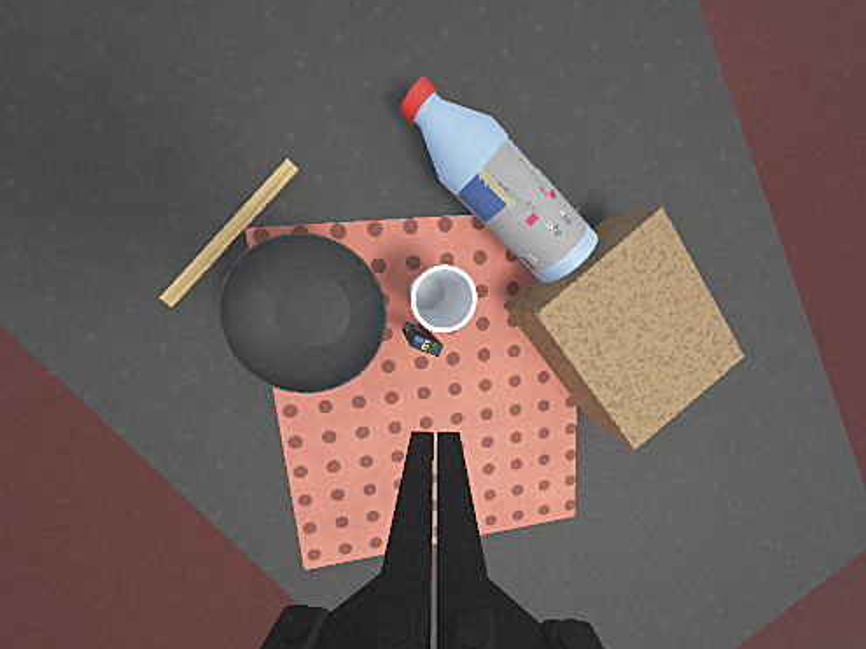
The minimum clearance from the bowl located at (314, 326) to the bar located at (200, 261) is 34 mm.
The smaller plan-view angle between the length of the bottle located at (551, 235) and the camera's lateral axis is 42°.
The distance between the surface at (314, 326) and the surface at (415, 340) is 111 mm.
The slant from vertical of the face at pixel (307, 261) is 59°.
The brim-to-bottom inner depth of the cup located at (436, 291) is 69 mm.
